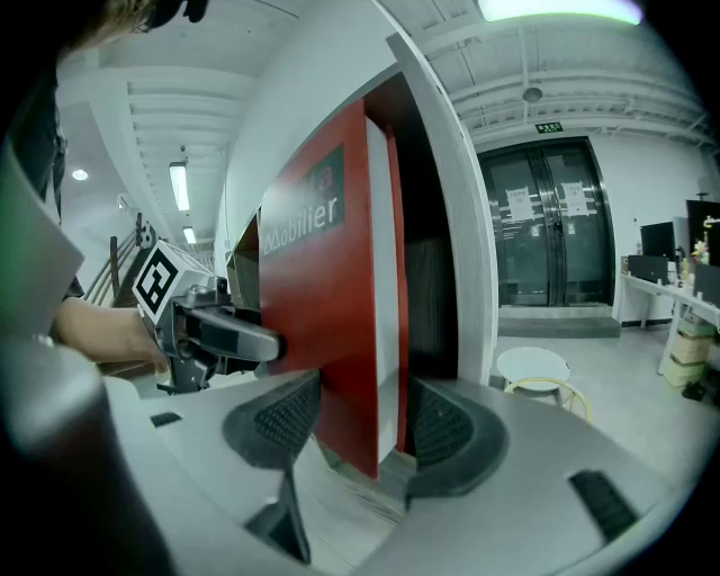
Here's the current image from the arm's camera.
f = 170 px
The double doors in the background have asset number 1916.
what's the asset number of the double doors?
1916
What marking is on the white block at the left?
It has a black and white square fiducial-style marker on it.
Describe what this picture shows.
A wrist-style fisheye view of a gripper around a red book at a shelf-like opening, with another gripper on the left and an office-like room with dark glass doors behind.
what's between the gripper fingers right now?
a red book
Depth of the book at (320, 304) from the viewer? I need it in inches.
4.2 in.
